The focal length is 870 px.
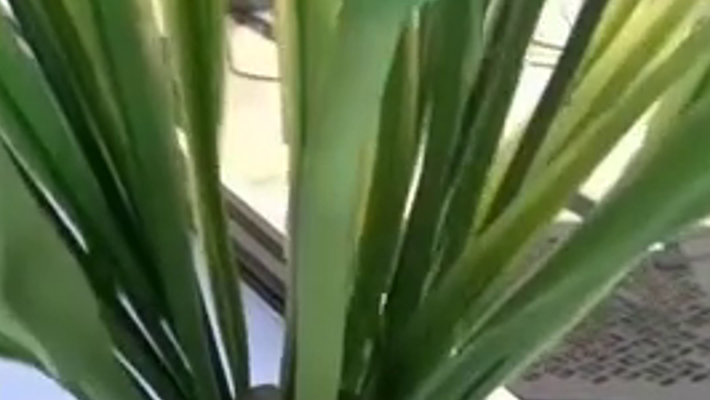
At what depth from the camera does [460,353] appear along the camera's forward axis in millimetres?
111

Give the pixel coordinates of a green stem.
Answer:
[326,177]

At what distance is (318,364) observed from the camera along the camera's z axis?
95 millimetres

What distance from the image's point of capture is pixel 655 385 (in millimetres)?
718

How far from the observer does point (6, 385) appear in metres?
0.305

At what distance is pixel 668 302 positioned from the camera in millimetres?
813

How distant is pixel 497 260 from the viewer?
0.366 ft

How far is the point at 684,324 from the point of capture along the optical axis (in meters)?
0.790
